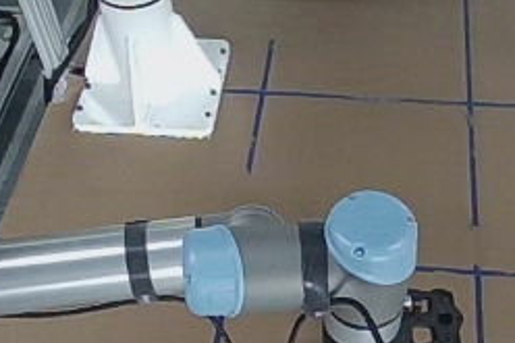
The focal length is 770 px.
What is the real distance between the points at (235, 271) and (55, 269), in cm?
21.6
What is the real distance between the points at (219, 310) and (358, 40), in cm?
109.4
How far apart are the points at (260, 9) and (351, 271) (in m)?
1.187
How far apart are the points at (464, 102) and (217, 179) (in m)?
0.496
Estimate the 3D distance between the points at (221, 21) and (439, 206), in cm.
66.3
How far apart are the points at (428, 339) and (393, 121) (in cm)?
80.1
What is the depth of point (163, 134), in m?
1.410
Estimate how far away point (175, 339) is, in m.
1.167
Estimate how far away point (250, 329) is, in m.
1.179
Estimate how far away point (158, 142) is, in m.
1.402
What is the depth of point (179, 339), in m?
1.166
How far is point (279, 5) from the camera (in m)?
1.645
